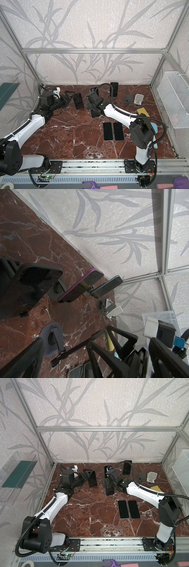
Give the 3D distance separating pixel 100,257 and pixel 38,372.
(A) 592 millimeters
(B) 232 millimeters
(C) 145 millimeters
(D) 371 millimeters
A

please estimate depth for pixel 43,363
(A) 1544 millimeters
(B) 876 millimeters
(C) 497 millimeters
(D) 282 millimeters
D

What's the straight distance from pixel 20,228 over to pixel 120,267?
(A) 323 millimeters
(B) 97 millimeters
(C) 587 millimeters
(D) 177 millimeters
C

